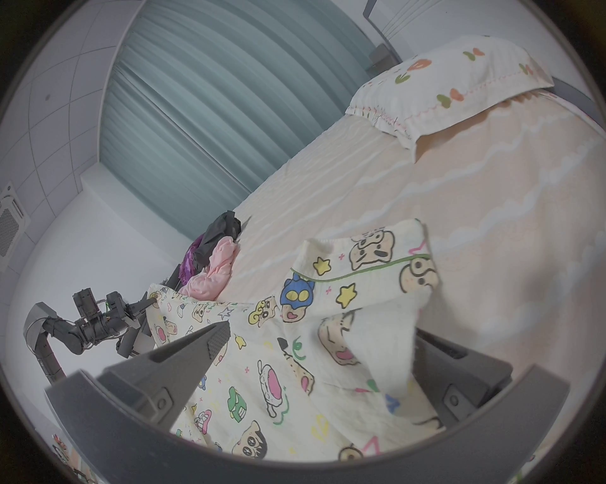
Pixel (246, 279) and pixel (349, 243): which is further from the camera? Format: JSON
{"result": "pixel (246, 279)"}
Pixel (368, 106) — depth? Use millimetres. Format: JSON
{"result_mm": 405}
Tell me which of pixel (299, 298) and pixel (342, 178) is more distant from the lens. Format: JSON
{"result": "pixel (342, 178)"}
Camera distance of pixel (195, 148)? Use millimetres. Format: JSON
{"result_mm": 1328}
What's the camera depth reading for pixel (215, 203)? Use millimetres. Format: JSON
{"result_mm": 1840}
